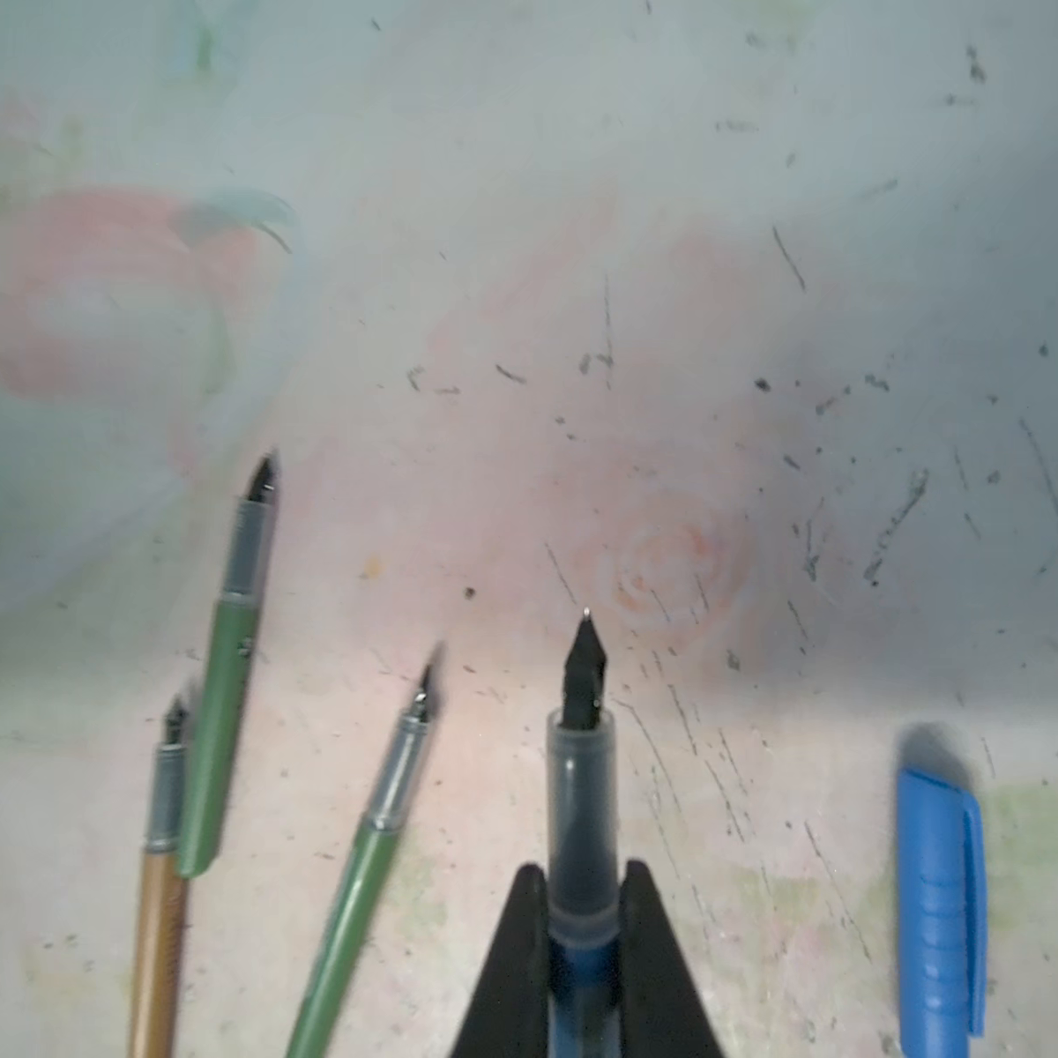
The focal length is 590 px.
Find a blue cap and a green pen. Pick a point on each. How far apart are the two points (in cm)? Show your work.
Blue cap: pixel (941, 831), depth ≈ 12.6 cm
Green pen: pixel (253, 523), depth ≈ 18.5 cm
Offset in the image plane ≈ 18.8 cm
Depth offset = 18.5 - 12.6 = 5.9 cm
Total distance = sqrt(offset in the image plane^2 + depth offset^2) = sqrt(18.8^2 + 5.9^2) = 19.7 cm
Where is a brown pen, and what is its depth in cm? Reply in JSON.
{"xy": [159, 879], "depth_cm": 18.2}
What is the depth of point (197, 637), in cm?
19.4
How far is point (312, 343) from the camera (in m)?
0.19
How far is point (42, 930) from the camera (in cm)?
20.5
